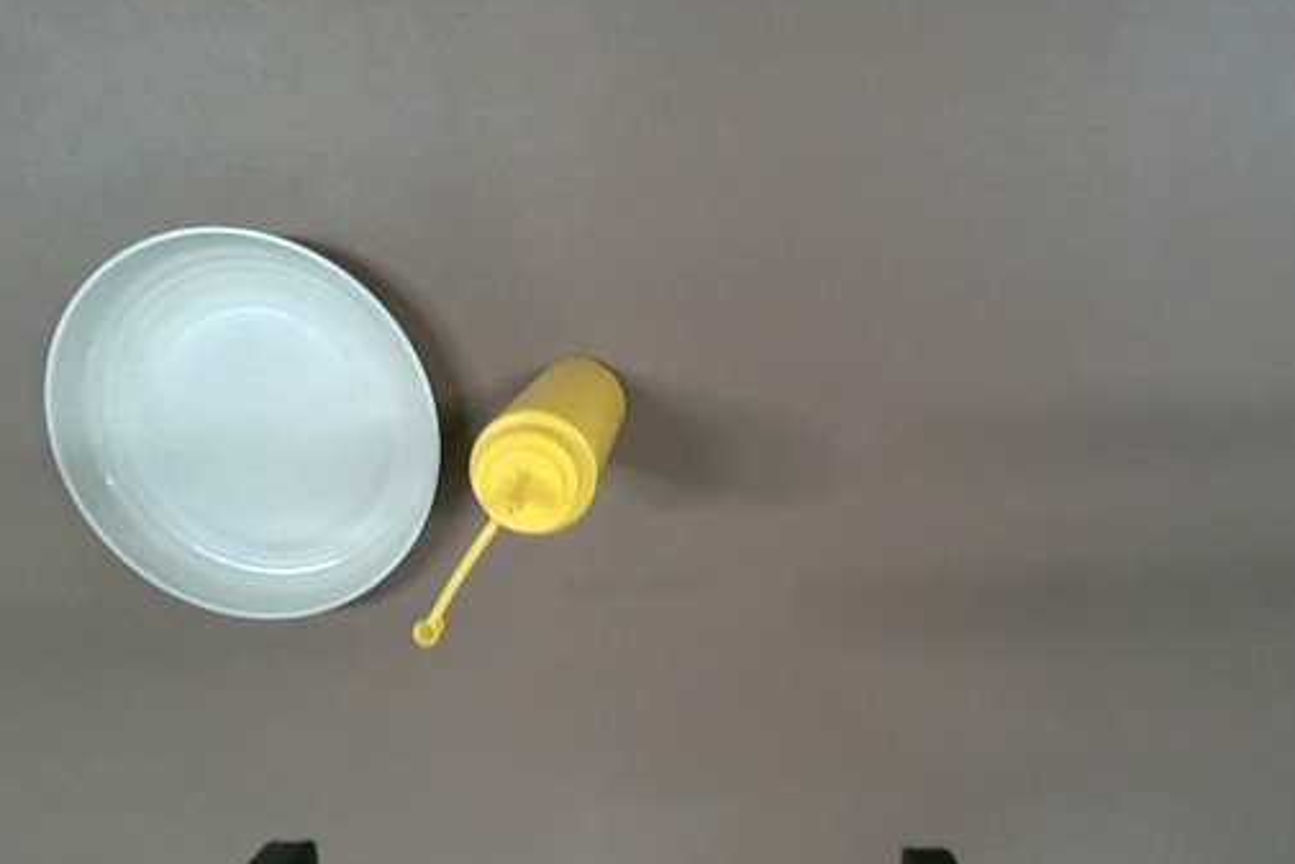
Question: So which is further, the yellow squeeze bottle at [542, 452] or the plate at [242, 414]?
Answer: plate

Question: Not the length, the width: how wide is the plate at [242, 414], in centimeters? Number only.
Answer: 19.8

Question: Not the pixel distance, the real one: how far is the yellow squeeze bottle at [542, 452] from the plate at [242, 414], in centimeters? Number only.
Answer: 23.1

